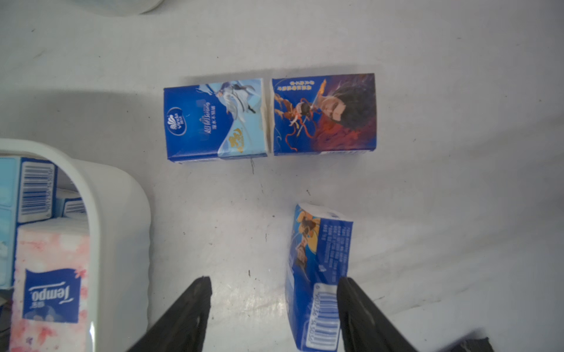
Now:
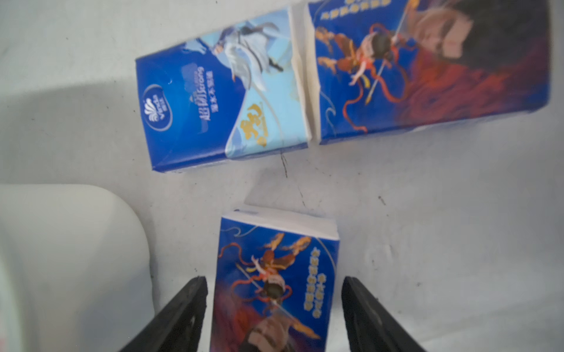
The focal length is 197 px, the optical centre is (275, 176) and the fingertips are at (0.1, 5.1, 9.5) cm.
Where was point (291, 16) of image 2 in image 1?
[262, 84]
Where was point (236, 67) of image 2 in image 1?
[229, 106]
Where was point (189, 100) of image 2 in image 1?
[198, 120]
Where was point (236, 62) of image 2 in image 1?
[229, 104]
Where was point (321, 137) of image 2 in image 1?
[273, 151]
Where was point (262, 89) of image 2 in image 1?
[243, 121]
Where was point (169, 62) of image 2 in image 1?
[187, 95]
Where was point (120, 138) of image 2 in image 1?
[136, 134]
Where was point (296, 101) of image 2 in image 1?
[261, 130]
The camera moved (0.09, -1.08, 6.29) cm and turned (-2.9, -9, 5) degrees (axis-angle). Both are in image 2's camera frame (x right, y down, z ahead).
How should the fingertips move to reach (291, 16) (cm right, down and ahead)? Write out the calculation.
Same point in image 1: (262, 84)
Lens distortion: small
With the camera's turn undone = (262, 84) rotated by (2.9, 9, -5) degrees = (284, 72)
Shift in y = 72 - 16 = 56 px
Pixels from centre = 72 - 176 = -104 px
Depth = (focal length * move down - pixels from centre * move ahead) / shift = (197 * (-1.08) - (-104) * 6.29) / 56 = (-212.76 - (-654.16)) / 56 = 441.4 / 56 = 7.9 cm
Right of the camera ~ 0.7 cm
Down from the camera ~ -6.0 cm
From the fingertips = (right, down, depth) - fingertips = (0.7, -6.0, 7.9) - (0.1, 5.1, 9.5) = (0.6, -11.1, -1.6) cm
Is that point where the fingertips would close? no
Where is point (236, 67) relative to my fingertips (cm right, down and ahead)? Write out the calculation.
Same point in image 1: (229, 106)
Lens distortion: small
With the camera's turn undone = (229, 106) rotated by (2.9, 9, -5) degrees = (254, 100)
Shift in y = 100 - 67 = 33 px
Pixels from centre = 100 - 176 = -76 px
Depth = (focal length * move down - pixels from centre * move ahead) / shift = (197 * (-1.08) - (-76) * 6.29) / 33 = (-212.76 - (-478.04)) / 33 = 265.28 / 33 = 8.0 cm
Right of the camera ~ -1.6 cm
Down from the camera ~ -4.2 cm
From the fingertips = (right, down, depth) - fingertips = (-1.6, -4.2, 8.0) - (0.1, 5.1, 9.5) = (-1.7, -9.3, -1.5) cm
Is that point where the fingertips would close? no
